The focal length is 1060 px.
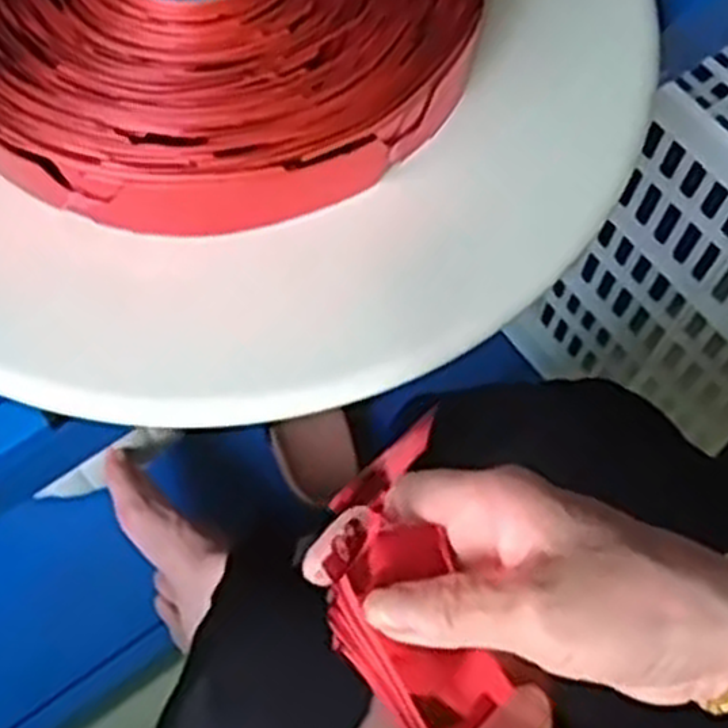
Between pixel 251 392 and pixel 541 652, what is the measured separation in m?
0.15

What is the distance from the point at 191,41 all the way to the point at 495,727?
288 millimetres

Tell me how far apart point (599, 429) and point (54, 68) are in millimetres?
353

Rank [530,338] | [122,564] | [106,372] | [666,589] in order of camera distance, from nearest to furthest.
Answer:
1. [666,589]
2. [106,372]
3. [122,564]
4. [530,338]

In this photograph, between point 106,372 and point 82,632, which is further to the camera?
point 82,632

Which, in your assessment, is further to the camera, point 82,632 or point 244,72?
point 82,632

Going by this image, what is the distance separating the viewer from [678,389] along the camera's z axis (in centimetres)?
82.2

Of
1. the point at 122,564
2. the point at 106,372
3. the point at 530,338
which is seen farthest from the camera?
the point at 530,338

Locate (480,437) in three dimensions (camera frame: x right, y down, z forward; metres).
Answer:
(0.065, 0.041, 0.608)

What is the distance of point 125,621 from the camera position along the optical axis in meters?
0.90

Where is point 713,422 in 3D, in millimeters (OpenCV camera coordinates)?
(255, 42, 807)

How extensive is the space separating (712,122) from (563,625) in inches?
16.42

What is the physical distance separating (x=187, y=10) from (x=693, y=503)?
37.0 centimetres

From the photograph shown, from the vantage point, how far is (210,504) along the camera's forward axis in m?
0.91

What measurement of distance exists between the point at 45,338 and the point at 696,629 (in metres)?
0.25

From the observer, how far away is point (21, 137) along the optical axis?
16.27 inches

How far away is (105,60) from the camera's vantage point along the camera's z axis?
431 millimetres

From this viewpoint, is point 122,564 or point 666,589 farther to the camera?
point 122,564

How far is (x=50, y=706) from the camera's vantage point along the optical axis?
906 mm

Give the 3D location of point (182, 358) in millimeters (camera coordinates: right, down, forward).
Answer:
(-72, -2, 415)

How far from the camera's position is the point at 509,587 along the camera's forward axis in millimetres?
325

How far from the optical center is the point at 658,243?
2.442 ft

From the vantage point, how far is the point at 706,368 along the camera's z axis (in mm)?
788
